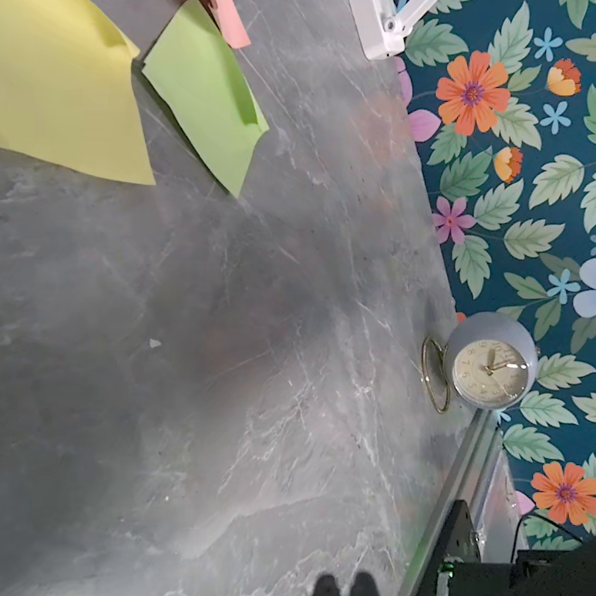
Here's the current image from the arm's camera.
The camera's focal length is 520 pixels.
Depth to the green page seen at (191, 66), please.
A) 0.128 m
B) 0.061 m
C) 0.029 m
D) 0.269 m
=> D
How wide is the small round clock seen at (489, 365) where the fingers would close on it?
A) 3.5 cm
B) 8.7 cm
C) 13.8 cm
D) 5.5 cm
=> B
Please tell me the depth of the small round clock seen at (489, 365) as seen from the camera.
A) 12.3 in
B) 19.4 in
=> B
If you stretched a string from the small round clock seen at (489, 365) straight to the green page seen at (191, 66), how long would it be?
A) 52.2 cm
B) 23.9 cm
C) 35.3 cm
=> C
